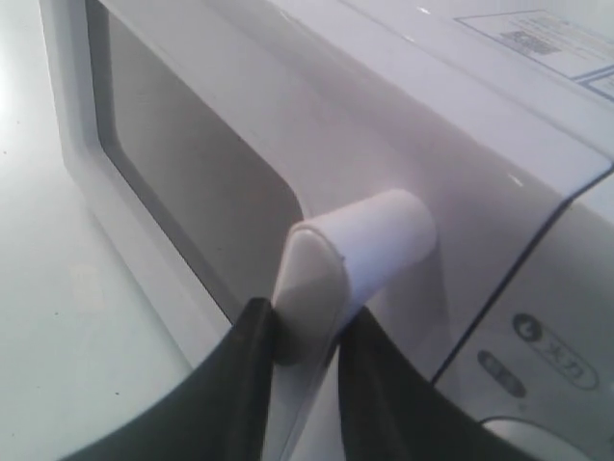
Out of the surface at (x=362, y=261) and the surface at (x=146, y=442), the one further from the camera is the surface at (x=362, y=261).
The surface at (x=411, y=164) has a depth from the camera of 10.7cm.
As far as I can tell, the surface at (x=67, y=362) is 29.7cm from the camera.
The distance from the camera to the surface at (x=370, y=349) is 9.0cm.
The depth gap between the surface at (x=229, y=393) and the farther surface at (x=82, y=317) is 24.5cm.
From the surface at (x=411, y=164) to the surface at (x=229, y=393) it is 6.3cm.
